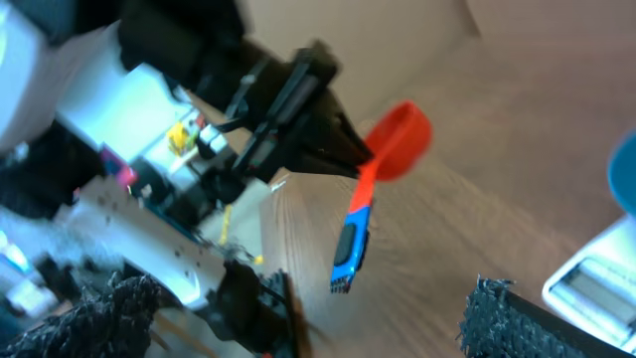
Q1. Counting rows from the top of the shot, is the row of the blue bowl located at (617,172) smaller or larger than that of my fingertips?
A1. smaller

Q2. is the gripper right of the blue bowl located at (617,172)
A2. no

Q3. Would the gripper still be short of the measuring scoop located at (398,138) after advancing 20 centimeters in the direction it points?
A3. no

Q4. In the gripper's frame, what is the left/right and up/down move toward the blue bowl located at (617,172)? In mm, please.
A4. 257 millimeters right, 39 millimeters down

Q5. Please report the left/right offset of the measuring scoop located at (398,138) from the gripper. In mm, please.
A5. 54 millimeters right

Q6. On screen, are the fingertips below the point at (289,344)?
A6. no

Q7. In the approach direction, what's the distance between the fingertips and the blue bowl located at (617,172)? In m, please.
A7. approximately 0.181 meters

